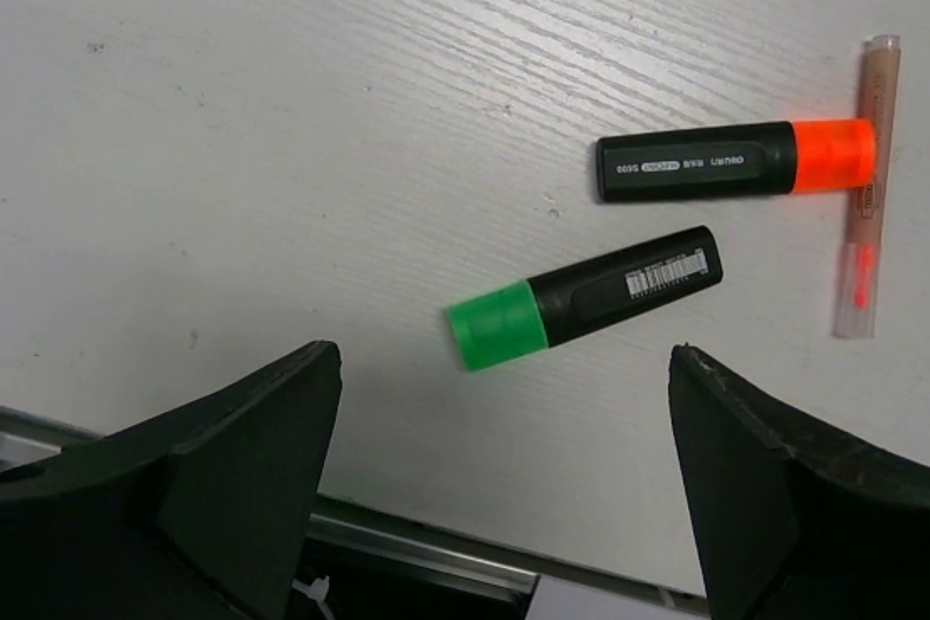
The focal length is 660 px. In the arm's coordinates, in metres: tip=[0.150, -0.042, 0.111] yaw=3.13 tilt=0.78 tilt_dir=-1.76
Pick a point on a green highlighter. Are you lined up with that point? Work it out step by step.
Green highlighter: at (590, 294)
Spot straight below the gripper: (470, 300)
Gap right in the image ≈ 0.043 m
Gap up in the image ≈ 0.002 m
Image right, in the arm's axes = (cos(yaw), sin(yaw)) = (cos(3.13), sin(3.13)) = (-1.000, 0.012)
Image up, in the arm's axes = (-sin(yaw), cos(yaw)) = (-0.012, -1.000)
Move = gap right × image right + gap up × image up = 0.043 × (-1.000, 0.012) + 0.002 × (-0.012, -1.000) = (-0.043, -0.001) m
New position = tip + move = (0.150, -0.042) + (-0.043, -0.001) = (0.107, -0.043) m
Length of the move = √((-0.043)² + (-0.001)²) = 0.043 m
Lined up (within 0.02 m)? 0.043 ≥ 0.02, so no
